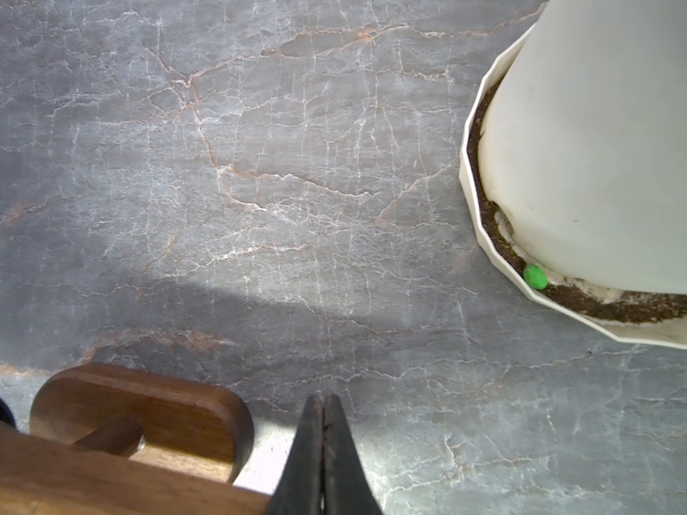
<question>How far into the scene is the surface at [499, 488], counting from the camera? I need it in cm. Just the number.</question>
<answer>15.8</answer>
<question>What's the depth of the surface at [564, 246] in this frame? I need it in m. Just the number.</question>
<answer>0.132</answer>
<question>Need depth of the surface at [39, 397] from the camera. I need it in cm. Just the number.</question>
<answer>14.6</answer>
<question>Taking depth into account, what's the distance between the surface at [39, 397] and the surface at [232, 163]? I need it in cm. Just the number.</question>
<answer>16.4</answer>
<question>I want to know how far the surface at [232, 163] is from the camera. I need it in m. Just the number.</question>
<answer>0.182</answer>
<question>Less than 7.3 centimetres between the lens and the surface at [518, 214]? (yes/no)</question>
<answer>No</answer>
